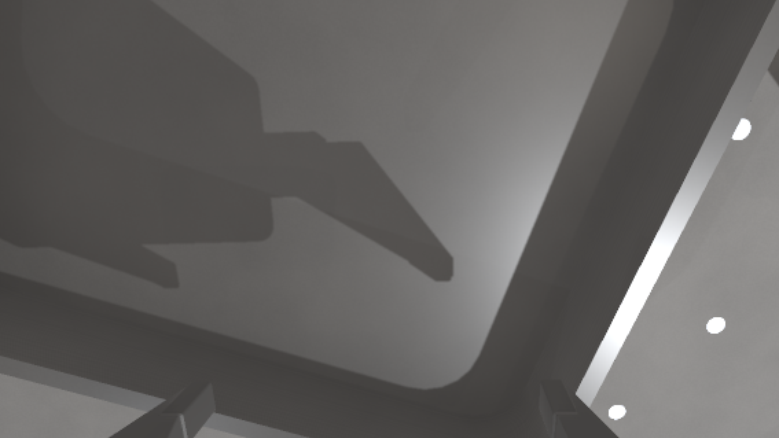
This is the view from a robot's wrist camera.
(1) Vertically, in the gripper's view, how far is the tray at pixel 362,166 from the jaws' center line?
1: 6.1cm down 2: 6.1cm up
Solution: 2
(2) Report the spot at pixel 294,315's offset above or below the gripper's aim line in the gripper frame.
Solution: 0.4cm up
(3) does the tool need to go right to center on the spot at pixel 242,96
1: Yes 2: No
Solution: 2
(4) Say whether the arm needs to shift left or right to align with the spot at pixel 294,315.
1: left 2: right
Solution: 1
